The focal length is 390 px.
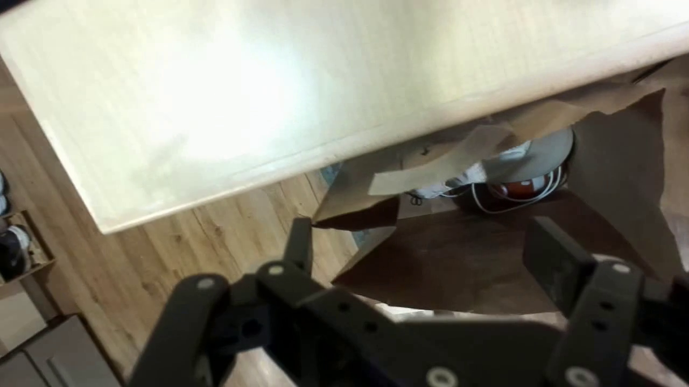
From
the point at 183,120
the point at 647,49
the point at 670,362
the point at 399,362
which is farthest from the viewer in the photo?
the point at 183,120

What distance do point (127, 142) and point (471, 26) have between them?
405 mm

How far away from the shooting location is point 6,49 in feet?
1.575

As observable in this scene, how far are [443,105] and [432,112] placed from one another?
1.1 cm

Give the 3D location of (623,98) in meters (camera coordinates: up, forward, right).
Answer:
(0.071, 0.289, 0.202)

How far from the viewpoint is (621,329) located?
86 millimetres

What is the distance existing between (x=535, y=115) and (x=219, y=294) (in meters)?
0.303

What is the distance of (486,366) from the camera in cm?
8.2

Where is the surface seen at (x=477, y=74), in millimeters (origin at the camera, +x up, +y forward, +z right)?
(108, 352, 116)

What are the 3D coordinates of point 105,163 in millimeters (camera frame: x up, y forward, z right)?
(40, 496, -303)

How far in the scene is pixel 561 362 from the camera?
0.074m

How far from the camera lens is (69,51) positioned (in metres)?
0.457

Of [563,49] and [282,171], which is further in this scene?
[282,171]

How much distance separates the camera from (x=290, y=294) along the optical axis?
103mm

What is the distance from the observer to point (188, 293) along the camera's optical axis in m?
0.102

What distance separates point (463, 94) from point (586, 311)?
0.299 m

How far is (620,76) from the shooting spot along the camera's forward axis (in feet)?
1.108

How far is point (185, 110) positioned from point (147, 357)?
407mm

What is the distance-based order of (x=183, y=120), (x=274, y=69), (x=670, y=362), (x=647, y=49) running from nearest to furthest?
(x=670, y=362) < (x=647, y=49) < (x=274, y=69) < (x=183, y=120)

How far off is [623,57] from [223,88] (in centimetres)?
36.9

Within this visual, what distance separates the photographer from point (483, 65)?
0.349 metres

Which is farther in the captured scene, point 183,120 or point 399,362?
point 183,120

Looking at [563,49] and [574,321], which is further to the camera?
[563,49]
